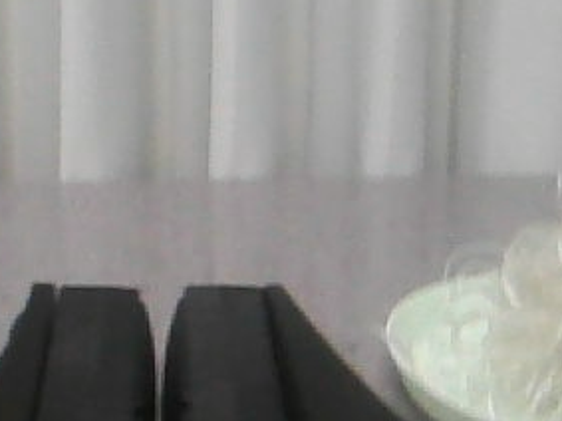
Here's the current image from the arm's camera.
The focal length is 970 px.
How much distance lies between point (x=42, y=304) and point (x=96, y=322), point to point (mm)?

7 mm

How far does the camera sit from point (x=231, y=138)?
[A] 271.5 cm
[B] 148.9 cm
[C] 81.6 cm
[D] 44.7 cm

C

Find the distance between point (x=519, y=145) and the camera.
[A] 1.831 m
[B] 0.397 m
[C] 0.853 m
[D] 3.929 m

C

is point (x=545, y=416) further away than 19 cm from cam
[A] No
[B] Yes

B

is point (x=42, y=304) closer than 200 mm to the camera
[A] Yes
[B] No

A

